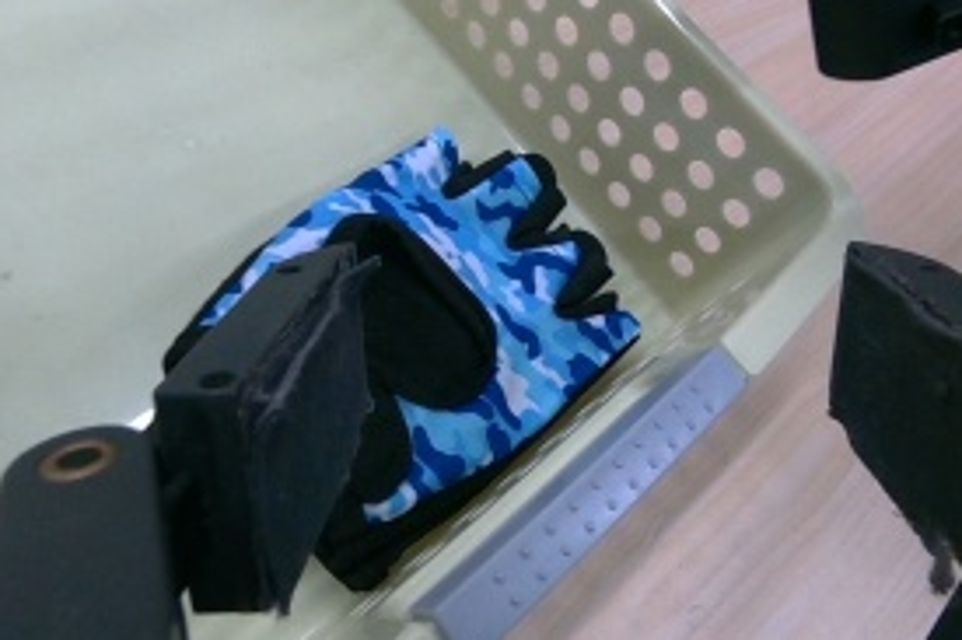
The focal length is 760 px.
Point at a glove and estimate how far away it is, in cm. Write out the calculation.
Position in the image: (494, 326)
Edges: (302, 214), (515, 450)
Apparent size = sqrt((515 - 302)^2 + (450 - 214)^2) = 318 px
Real size: about 8.0 cm
Depth = focal length * real size / apparent size = 760 * 8.0 / 318 = 19.1 cm
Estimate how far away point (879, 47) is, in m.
0.141
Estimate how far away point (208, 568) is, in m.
0.068
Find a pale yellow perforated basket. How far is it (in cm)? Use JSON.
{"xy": [148, 15], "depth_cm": 24.8}
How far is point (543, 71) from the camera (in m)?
0.247
